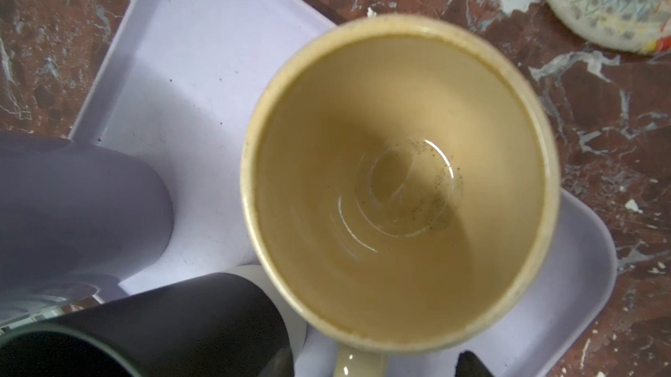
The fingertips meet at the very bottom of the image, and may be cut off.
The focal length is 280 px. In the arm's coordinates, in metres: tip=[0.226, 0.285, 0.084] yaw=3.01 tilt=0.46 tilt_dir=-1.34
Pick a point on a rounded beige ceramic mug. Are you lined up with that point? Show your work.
Rounded beige ceramic mug: pixel (396, 185)
Spot straight below the gripper: (373, 363)
Error right in the image ~ 0.003 m
Error up in the image ~ 0.057 m
Image right, in the arm's axes = (cos(yaw), sin(yaw)) = (cos(3.01), sin(3.01)) = (-0.991, 0.131)
Image up, in the arm's axes = (-sin(yaw), cos(yaw)) = (-0.131, -0.991)
Move = error right * image right + error up * image up = 0.003 * (-0.991, 0.131) + 0.057 * (-0.131, -0.991) = (-0.010, -0.056) m
Goal = tip + move = (0.226, 0.285) + (-0.010, -0.056) = (0.216, 0.229) m
Distance to move = sqrt((-0.010)**2 + (-0.056)**2) = 0.057 m
Lined up (within 0.02 m)? 0.057 >= 0.02, so no
